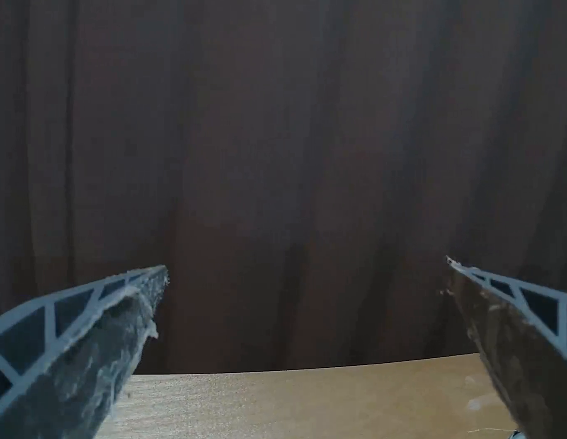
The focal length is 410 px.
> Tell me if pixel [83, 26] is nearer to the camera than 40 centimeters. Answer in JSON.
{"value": false}
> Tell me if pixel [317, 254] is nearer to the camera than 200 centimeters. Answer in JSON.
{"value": true}
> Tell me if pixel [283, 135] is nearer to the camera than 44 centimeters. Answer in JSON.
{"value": false}
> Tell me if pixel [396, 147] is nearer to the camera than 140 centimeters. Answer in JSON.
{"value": true}
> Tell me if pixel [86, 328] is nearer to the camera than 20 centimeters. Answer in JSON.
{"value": true}
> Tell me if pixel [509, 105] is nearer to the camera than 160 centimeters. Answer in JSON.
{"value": true}
